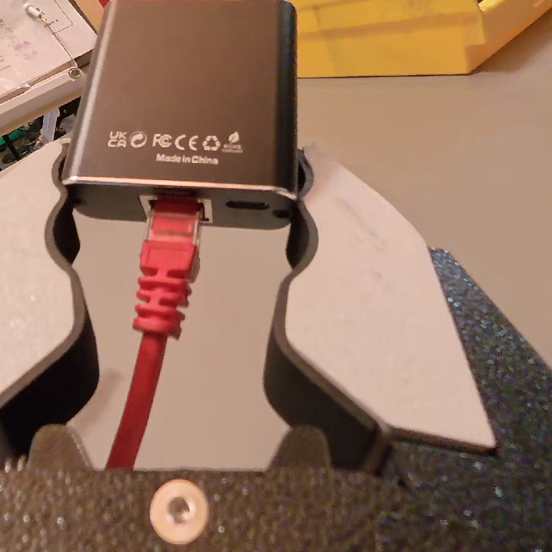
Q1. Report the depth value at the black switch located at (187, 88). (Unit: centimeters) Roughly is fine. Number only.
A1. 10

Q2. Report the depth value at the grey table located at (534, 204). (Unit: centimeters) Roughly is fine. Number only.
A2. 26

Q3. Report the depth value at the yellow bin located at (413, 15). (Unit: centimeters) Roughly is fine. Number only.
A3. 37

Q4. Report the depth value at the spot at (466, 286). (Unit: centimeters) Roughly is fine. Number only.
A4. 9

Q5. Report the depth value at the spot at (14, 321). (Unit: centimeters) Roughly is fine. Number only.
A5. 7

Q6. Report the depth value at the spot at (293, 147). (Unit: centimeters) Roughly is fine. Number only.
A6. 10

